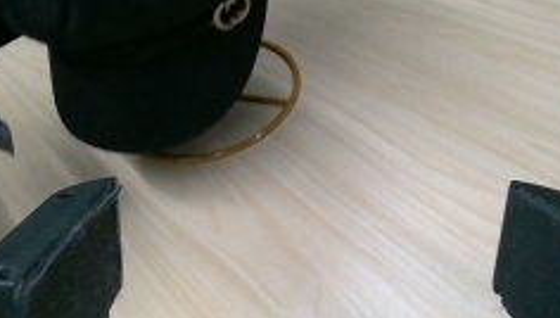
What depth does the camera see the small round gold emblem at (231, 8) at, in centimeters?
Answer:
That's 28 centimeters.
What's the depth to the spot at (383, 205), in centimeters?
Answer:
Roughly 33 centimeters.
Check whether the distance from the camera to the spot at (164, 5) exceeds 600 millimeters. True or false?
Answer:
false
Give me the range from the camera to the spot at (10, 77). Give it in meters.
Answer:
Close to 0.52 meters.
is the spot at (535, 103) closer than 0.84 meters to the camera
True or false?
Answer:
true
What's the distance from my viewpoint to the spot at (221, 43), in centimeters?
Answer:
The spot at (221, 43) sits about 30 centimeters away.
